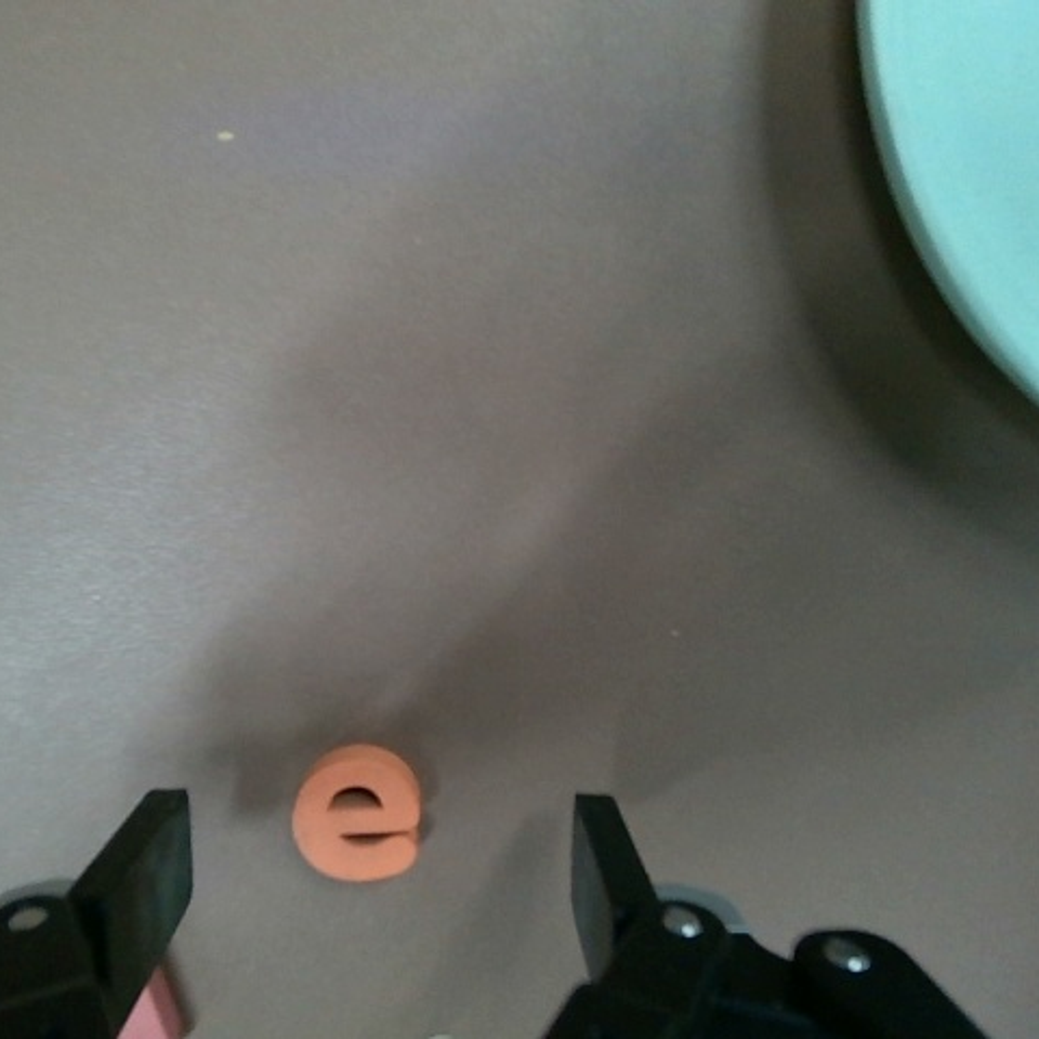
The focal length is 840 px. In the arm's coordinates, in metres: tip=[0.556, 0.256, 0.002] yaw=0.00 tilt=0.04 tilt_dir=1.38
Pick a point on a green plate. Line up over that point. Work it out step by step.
Green plate: pixel (1020, 195)
Going straight down, the gripper lands at: (387, 823)
Offset right in the picture ~ 0.122 m
Offset up in the picture ~ 0.120 m
Picture right, in the arm's axes = (cos(yaw), sin(yaw)) = (cos(0.00), sin(0.00)) = (1.000, 0.000)
Picture up, in the arm's axes = (-sin(yaw), cos(yaw)) = (0.000, 1.000)
Move = offset right * picture right + offset up * picture up = 0.122 * (1.000, 0.000) + 0.120 * (0.000, 1.000) = (0.122, 0.120) m
Goal = tip + move = (0.556, 0.256) + (0.122, 0.120) = (0.678, 0.376) m
Distance to move = sqrt(0.122**2 + 0.120**2) = 0.171 m
Already lined up (within 0.02 m)? 0.171 >= 0.02, so no
